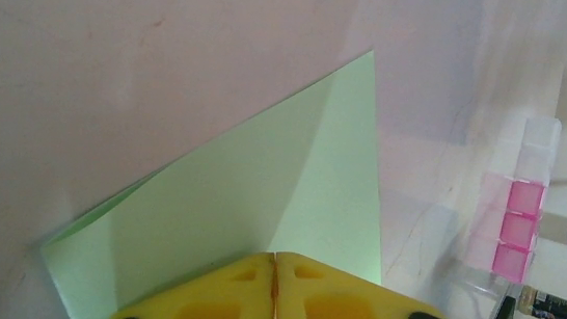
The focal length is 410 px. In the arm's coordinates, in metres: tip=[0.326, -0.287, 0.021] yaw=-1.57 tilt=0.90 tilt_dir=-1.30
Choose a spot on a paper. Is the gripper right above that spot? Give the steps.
Paper: at (286, 183)
Going straight down, the gripper lands at: (258, 265)
Error right in the image ≈ 0.010 m
Error up in the image ≈ 0.018 m
Image right, in the arm's axes = (cos(yaw), sin(yaw)) = (cos(-1.57), sin(-1.57)) = (0.001, -1.000)
Image up, in the arm's axes = (-sin(yaw), cos(yaw)) = (1.000, 0.001)
Move = error right × image right + error up × image up = 0.010 × (0.001, -1.000) + 0.018 × (1.000, 0.001) = (0.018, -0.010) m
Target = tip + move = (0.326, -0.287) + (0.018, -0.010) = (0.344, -0.297) m
Length of the move = √(0.018² + (-0.010)²) = 0.021 m
Lined up (within 0.02 m)? 0.021 ≥ 0.02, so no
